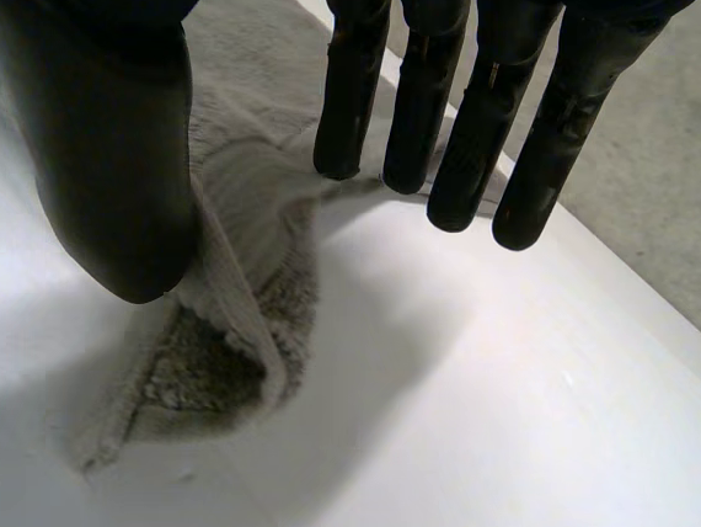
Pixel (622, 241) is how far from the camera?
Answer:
548 mm
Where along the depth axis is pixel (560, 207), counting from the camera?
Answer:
555 mm
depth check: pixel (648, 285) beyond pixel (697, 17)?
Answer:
Yes
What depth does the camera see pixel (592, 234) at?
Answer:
552 mm
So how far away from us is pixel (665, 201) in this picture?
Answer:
517 mm
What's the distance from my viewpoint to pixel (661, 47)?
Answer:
490 mm
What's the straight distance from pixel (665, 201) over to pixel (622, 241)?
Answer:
60 mm
